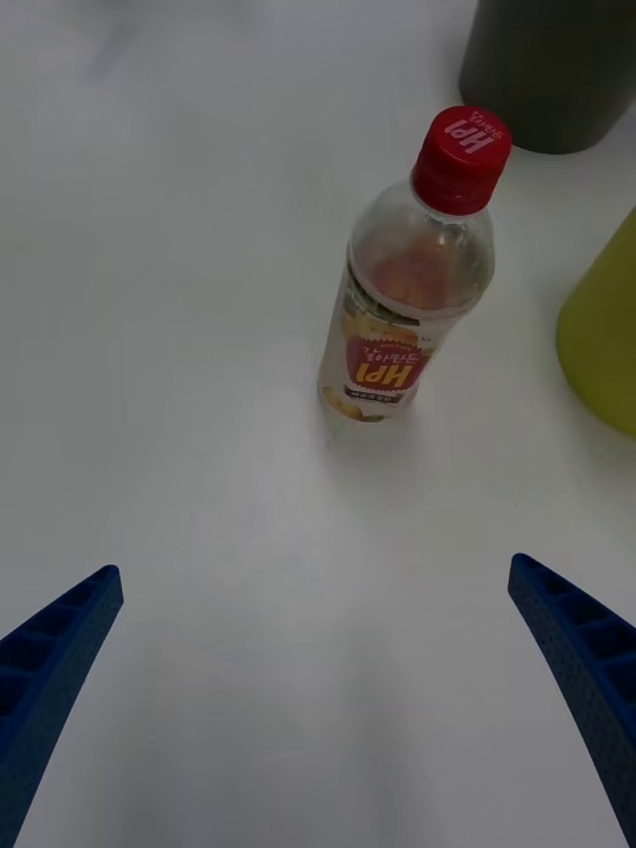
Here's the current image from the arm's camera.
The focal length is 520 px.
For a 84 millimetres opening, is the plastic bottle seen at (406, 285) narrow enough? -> Yes
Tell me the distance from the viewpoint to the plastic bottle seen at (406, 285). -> 0.218 metres
